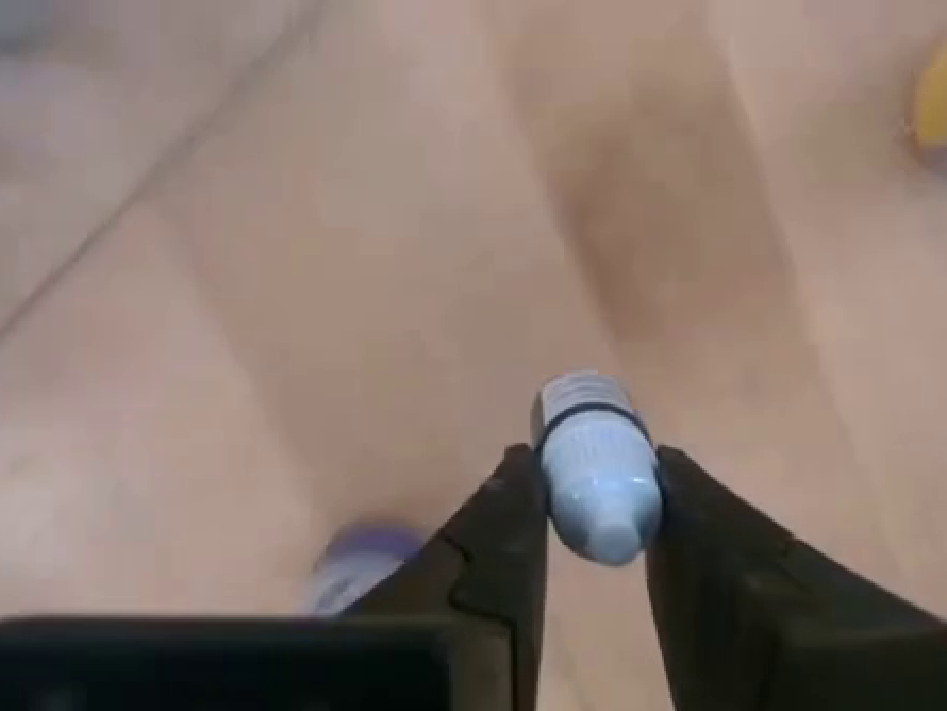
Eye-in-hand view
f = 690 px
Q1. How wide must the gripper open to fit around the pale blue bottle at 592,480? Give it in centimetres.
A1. Close to 1.6 cm.

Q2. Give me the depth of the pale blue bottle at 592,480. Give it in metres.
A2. That's 0.090 m.

